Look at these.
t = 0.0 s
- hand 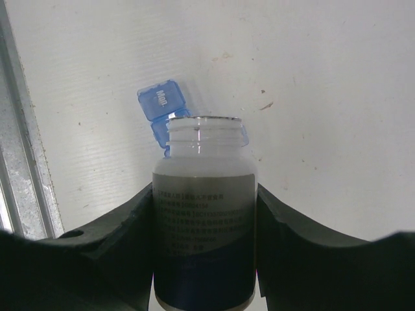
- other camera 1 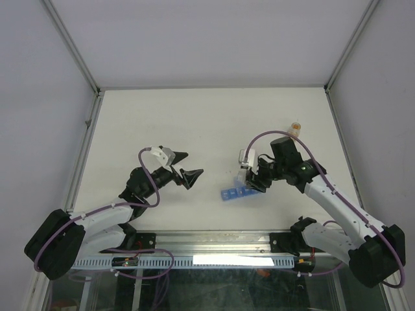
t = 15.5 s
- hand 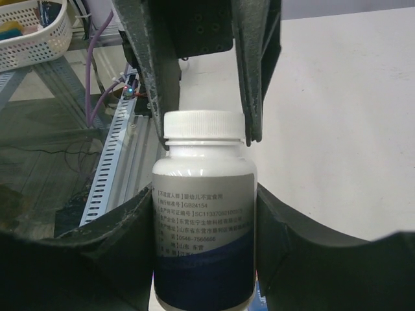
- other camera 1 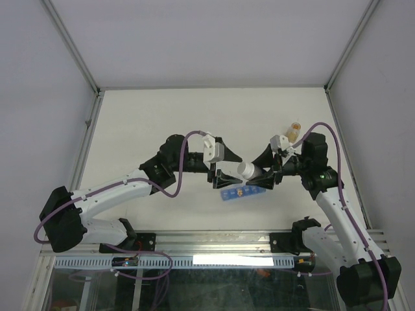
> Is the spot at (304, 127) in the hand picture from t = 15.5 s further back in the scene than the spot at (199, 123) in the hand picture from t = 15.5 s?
Yes
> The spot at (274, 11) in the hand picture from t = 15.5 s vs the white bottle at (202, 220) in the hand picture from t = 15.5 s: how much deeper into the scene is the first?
~4.0 centimetres
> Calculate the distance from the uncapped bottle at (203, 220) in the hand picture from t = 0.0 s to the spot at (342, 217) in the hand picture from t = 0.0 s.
~23.8 centimetres
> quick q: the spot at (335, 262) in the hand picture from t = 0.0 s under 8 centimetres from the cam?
Yes
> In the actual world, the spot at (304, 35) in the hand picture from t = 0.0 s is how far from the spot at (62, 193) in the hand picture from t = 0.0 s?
~30.1 centimetres
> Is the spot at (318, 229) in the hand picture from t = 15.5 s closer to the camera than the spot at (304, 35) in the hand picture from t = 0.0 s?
Yes
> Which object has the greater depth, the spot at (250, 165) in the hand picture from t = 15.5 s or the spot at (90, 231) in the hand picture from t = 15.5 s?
The spot at (250, 165) in the hand picture from t = 15.5 s
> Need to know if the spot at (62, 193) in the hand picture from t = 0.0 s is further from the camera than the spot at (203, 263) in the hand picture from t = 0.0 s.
Yes
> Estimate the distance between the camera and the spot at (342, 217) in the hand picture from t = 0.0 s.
~27.9 centimetres
